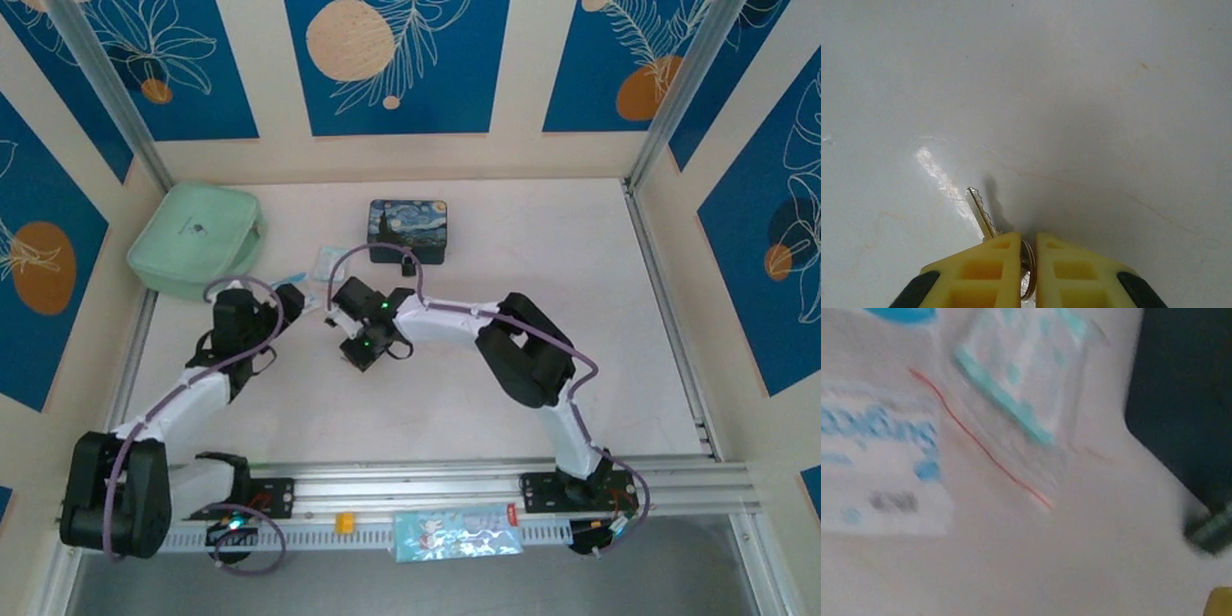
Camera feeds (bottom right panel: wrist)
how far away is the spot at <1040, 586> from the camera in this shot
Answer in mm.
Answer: 258 mm.
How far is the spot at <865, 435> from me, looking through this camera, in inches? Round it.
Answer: 8 in.
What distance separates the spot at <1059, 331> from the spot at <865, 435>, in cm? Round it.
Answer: 14 cm.
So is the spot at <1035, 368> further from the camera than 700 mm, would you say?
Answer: Nope.
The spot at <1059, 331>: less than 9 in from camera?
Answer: Nope.
